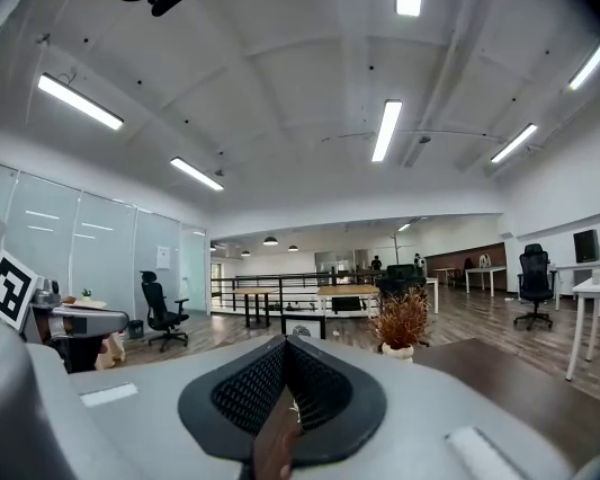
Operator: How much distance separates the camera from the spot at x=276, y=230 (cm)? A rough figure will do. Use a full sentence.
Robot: From the lens, the spot at x=276, y=230 is about 392 centimetres away.
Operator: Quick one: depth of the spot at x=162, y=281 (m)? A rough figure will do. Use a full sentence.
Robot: From the viewpoint of this photo, the spot at x=162, y=281 is 2.69 metres away.
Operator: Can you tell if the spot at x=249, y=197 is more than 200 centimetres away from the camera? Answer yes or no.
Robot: yes
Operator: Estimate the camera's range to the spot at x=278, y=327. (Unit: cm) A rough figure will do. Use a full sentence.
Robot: The spot at x=278, y=327 is at a depth of 290 centimetres.
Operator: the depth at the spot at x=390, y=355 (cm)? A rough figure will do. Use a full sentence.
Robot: The estimated depth of the spot at x=390, y=355 from the camera is 45 centimetres.
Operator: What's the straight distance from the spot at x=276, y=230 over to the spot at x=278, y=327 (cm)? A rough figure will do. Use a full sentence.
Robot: The Euclidean distance from the spot at x=276, y=230 to the spot at x=278, y=327 measures 211 centimetres.
